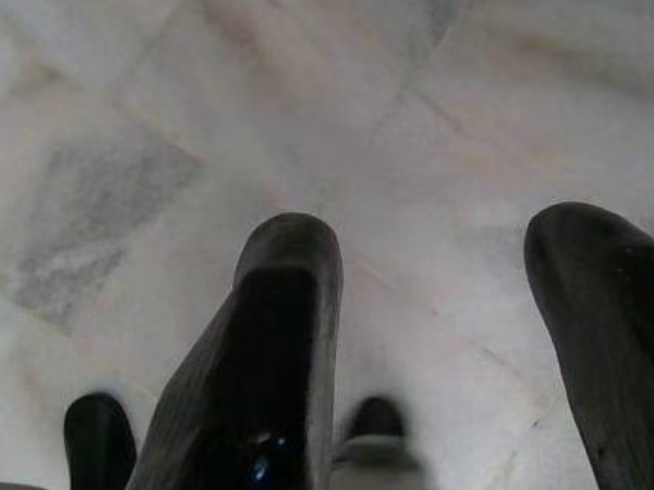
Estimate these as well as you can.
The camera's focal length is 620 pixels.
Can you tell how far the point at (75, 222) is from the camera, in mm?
Around 715 mm.
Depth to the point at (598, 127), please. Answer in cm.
Around 65.8 cm.
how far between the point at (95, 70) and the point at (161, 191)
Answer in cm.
Around 16.9 cm.
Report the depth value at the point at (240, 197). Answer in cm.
Around 69.4 cm.
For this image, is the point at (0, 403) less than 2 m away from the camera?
Yes.
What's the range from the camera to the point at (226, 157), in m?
Around 0.700 m.
